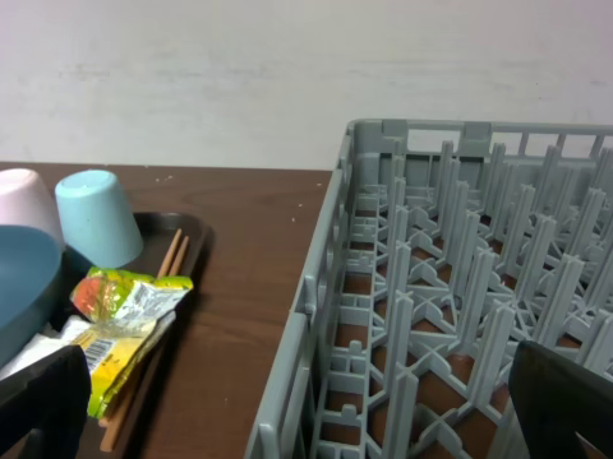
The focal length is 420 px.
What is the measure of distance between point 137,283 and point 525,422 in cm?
32.2

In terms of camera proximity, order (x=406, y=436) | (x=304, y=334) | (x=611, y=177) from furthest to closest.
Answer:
1. (x=611, y=177)
2. (x=406, y=436)
3. (x=304, y=334)

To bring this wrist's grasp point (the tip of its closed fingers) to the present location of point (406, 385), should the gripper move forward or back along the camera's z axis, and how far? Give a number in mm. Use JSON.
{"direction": "forward", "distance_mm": 105}

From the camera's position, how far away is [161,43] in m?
0.549

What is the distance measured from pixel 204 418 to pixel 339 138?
418 mm

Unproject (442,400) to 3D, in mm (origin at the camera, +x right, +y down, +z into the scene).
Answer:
(91, 116, 280)

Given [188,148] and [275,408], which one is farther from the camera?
[188,148]

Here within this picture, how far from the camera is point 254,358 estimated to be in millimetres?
310

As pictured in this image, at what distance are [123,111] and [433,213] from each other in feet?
1.525

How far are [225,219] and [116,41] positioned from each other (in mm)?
300

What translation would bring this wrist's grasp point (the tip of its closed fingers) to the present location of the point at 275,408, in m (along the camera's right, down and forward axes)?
(-0.009, 0.024, 0.039)

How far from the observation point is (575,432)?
72 mm

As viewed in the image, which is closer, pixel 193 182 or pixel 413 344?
pixel 413 344

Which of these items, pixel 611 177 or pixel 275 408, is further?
pixel 611 177

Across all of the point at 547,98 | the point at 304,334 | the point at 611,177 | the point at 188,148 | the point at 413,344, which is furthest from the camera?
the point at 188,148

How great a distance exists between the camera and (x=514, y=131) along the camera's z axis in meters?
0.463

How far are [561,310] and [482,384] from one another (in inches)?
3.14

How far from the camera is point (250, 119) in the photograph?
58.6cm

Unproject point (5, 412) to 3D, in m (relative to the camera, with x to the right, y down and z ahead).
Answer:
(-0.050, 0.030, 0.067)

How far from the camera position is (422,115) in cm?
55.0

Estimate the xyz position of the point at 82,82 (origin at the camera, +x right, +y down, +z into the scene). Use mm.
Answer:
(-326, -214, 591)

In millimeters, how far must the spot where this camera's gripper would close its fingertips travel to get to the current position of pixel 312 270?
100

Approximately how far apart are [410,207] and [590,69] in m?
0.275

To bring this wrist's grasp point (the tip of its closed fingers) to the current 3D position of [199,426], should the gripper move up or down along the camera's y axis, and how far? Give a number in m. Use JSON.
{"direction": "down", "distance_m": 0.092}

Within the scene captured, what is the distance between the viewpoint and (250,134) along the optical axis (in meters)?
0.598

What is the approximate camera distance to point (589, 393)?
0.226 ft

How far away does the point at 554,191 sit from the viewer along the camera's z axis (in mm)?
436
